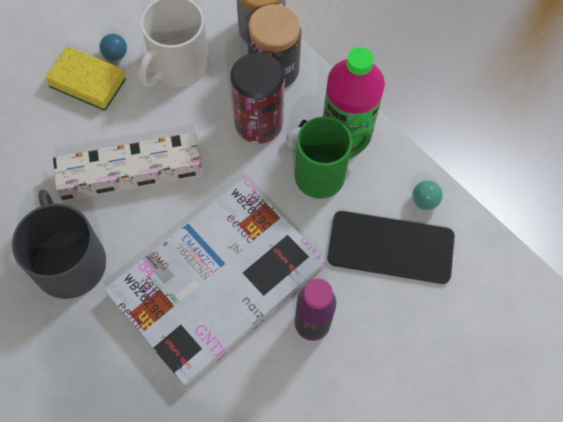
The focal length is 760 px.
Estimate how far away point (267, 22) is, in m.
0.971
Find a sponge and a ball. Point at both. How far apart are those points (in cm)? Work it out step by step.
Sponge: at (86, 78), depth ~ 102.7 cm
Ball: at (112, 47), depth ~ 103.7 cm
Gap across the image ~ 5.5 cm
Depth gap = 103.7 - 102.7 = 1.0 cm
Straight-line distance = sqrt(gap across the image**2 + depth gap**2) = sqrt(5.5**2 + 1.0**2) = 5.6 cm
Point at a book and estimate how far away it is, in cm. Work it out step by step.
Location: (214, 280)
Edge pixels: (145, 338), (285, 220)
Apparent size = sqrt((285 - 145)**2 + (338 - 220)**2) = 183 px
Real size ~ 22.2 cm
Distance = focal length * real size / apparent size = 760 * 22.2 / 183 = 92.2 cm
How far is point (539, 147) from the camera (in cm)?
204.0
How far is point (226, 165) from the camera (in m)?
1.007
